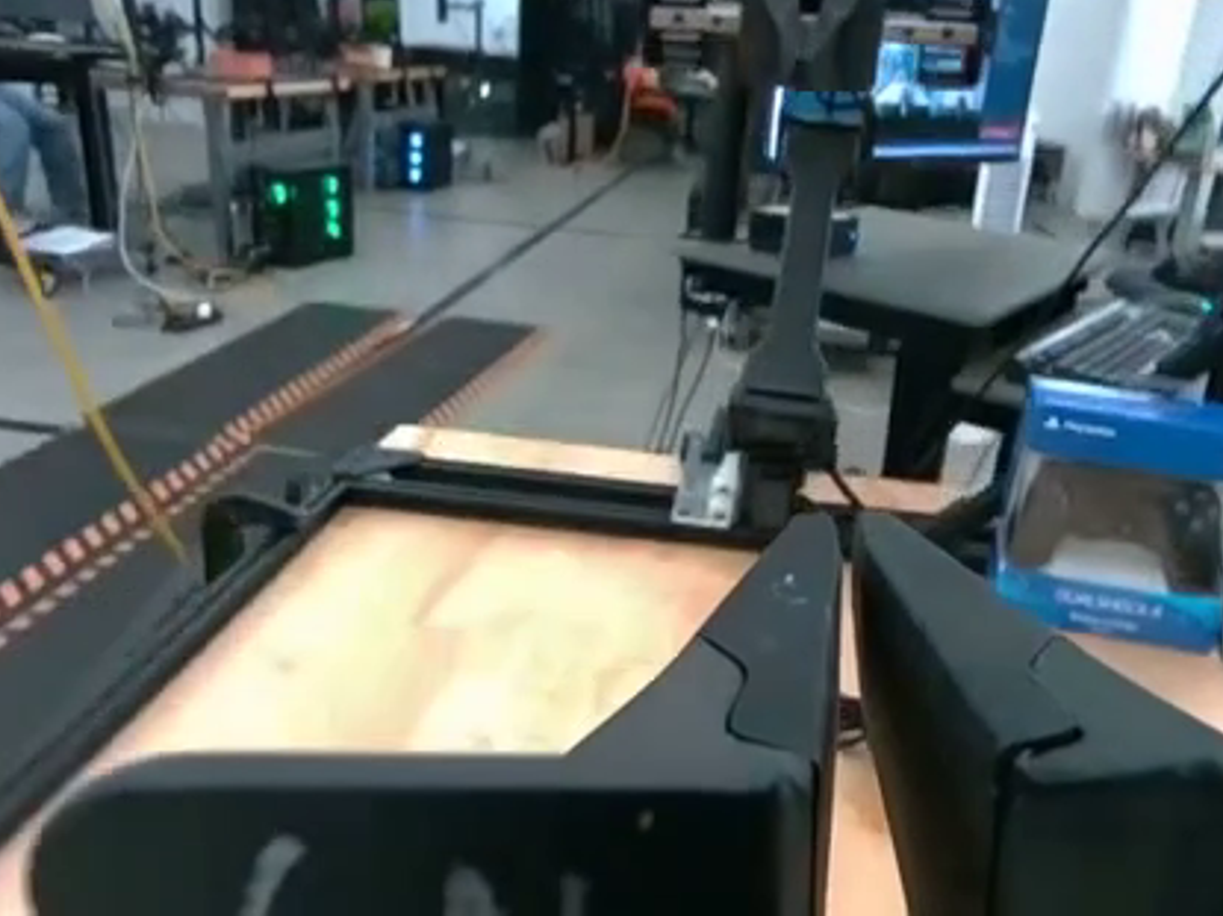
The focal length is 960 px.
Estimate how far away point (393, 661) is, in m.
0.63
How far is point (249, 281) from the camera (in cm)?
427.2
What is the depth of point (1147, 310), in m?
1.37
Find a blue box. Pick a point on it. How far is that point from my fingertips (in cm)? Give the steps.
Where the fingertips would meet: pixel (845, 562), depth: about 11.0 cm
Blue box: pixel (1144, 463), depth: about 69.0 cm
Forward = object depth - fingertip depth = 69.0 - 11.0 = 58.0 cm
Right of the fingertips: about 27.2 cm
Down from the fingertips: about 3.0 cm
Distance = sqrt(forward^2 + right^2 + down^2) = sqrt(58.0^2 + 27.2^2 + 3.0^2) = 64.1 cm
